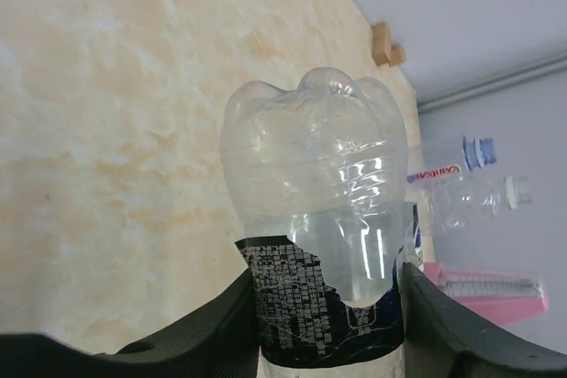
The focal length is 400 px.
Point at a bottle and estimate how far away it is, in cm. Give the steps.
Location: (312, 138)
Edges: (242, 254), (397, 254)
Size in pixels = 397 − 242 = 155 px
Real size ≈ 4.8 cm
Distance = focal length × real size ÷ size in pixels = 400 × 4.8 ÷ 155 = 12.4 cm
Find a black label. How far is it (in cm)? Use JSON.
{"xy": [320, 334], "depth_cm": 11.4}
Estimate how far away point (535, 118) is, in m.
0.821
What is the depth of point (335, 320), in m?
0.114
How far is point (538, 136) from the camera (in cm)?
81.1
